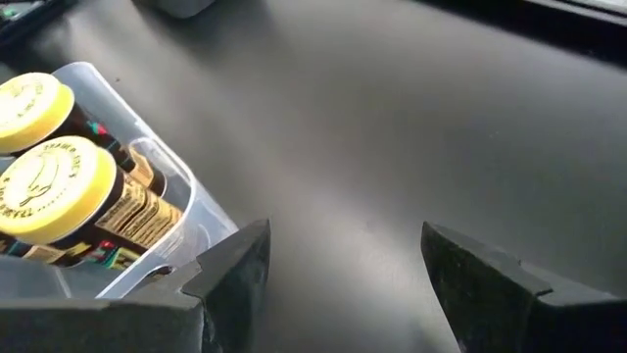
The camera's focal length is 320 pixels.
If the gripper visits the round yellow-lidded spice jar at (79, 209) and then comes home, is the homeward part of the trip rightward as seen from the wrist camera? yes
A hand reaching in from which edge of the photo is less likely to knock the round yellow-lidded spice jar, left or right? right
Were the photo reflected across its vertical midline, where would the lid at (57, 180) end up, left or right? right
